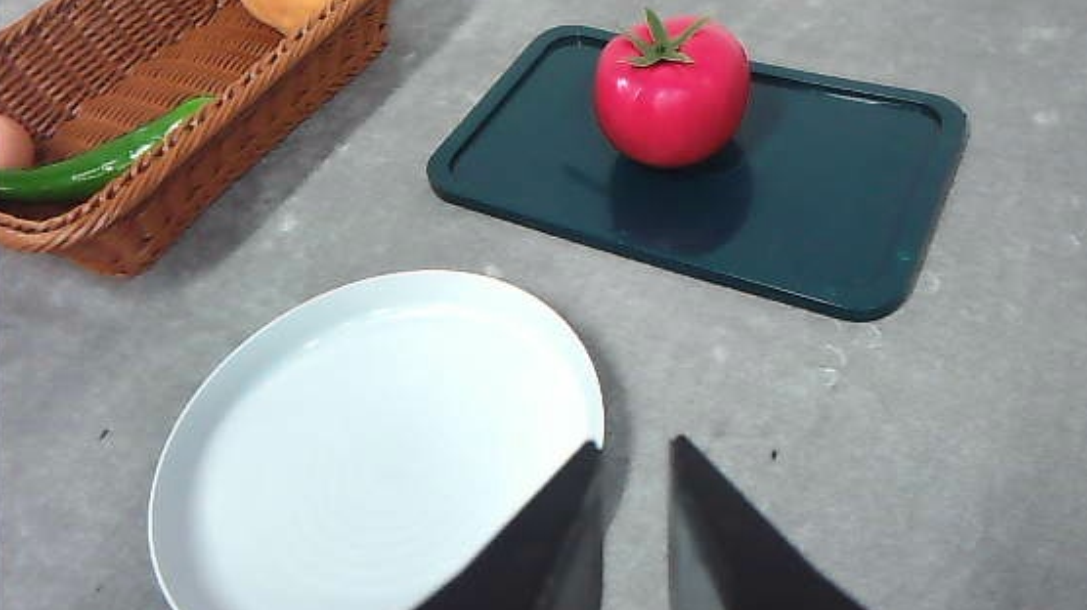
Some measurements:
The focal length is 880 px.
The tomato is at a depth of 43 centimetres.
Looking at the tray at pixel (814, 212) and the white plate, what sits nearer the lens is the white plate.
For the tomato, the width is 8 centimetres.
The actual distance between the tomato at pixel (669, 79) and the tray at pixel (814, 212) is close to 10 centimetres.
